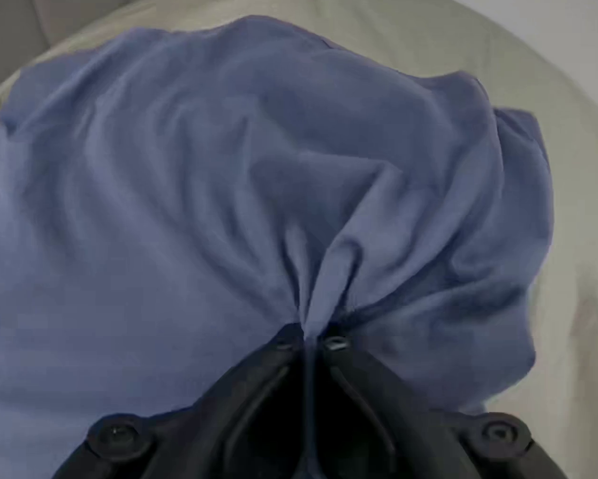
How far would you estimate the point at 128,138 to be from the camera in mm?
155

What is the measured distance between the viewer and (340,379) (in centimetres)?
7.5

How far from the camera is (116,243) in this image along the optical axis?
143 millimetres

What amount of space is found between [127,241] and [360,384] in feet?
0.48

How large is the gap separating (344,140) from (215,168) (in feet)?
0.27

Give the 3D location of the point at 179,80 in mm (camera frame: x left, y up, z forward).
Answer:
(94, 121, 170)

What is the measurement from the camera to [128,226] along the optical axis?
0.473 feet

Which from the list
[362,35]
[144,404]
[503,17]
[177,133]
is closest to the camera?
[144,404]

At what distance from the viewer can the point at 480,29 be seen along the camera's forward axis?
444 mm

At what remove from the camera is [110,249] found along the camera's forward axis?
14.3 centimetres

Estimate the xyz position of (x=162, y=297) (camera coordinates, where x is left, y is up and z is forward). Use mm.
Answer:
(77, -34, 137)

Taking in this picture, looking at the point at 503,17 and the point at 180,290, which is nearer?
the point at 180,290

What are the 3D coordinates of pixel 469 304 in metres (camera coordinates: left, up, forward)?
(-0.097, -0.039, 0.132)

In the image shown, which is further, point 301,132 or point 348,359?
point 301,132

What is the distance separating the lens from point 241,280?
139 mm

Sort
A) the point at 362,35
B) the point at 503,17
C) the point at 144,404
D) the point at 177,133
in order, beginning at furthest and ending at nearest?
the point at 503,17 → the point at 362,35 → the point at 177,133 → the point at 144,404

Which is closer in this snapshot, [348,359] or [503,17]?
[348,359]

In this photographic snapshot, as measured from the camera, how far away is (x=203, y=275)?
0.14 metres

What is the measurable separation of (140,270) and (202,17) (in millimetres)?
314

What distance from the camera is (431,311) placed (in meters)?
0.13

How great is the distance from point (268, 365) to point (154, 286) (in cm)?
9.3

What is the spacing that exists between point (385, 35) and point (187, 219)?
0.34 meters

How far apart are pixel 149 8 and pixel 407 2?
0.52 metres
